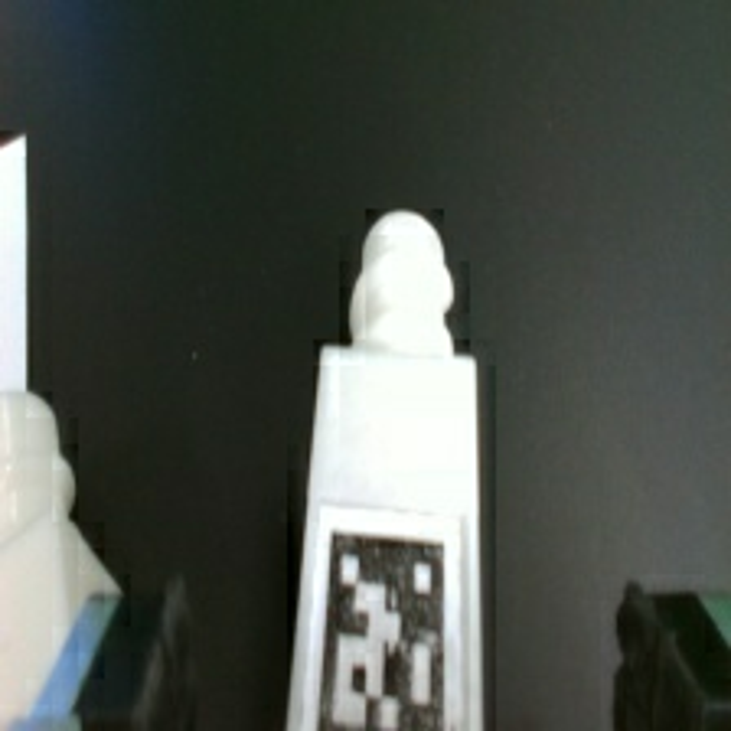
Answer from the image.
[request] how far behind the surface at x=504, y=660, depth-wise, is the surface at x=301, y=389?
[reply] about 2.4 centimetres
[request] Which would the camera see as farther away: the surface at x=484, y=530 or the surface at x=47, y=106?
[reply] the surface at x=47, y=106
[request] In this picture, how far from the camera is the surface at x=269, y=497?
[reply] about 12.5 centimetres
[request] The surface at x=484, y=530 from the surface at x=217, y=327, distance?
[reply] about 7.7 centimetres
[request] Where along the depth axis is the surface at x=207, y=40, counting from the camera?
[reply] about 18.1 centimetres
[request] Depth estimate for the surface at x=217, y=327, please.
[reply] about 14.2 centimetres
